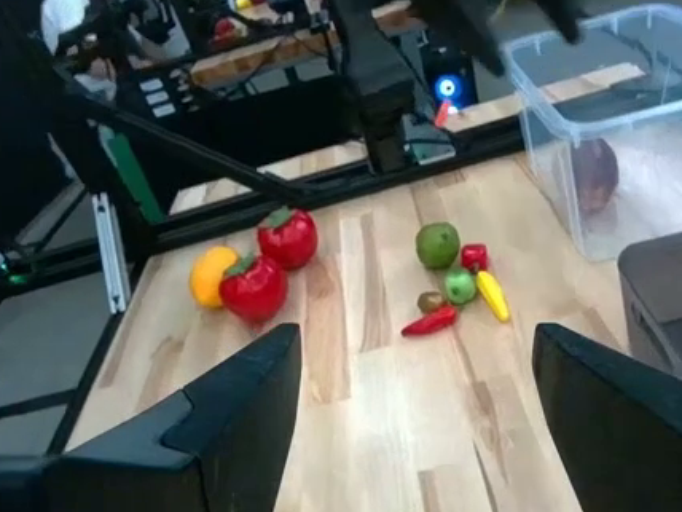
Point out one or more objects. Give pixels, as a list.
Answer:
- clear tub (665,98)

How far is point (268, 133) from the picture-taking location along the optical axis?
1.69m

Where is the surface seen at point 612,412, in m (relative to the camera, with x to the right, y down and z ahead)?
(0.041, 0.024, 0.075)

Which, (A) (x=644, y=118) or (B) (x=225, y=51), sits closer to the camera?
(A) (x=644, y=118)

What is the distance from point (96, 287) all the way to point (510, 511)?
2.008 feet

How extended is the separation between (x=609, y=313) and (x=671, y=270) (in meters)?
0.07

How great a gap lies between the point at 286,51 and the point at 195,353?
128.8 centimetres

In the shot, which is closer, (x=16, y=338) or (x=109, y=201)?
(x=109, y=201)

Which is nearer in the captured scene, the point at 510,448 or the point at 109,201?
the point at 510,448

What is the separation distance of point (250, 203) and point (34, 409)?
1.81 meters

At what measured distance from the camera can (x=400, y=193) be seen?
2.228 feet

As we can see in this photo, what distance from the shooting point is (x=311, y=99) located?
1.63 metres

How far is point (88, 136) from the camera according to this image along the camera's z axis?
646 millimetres

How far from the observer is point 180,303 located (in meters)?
0.63

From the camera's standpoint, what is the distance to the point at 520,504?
0.32m

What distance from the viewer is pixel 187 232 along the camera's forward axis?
2.419 ft

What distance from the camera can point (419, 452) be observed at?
0.38 meters

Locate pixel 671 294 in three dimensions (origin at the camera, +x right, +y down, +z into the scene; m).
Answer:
(0.253, 0.029, 0.377)
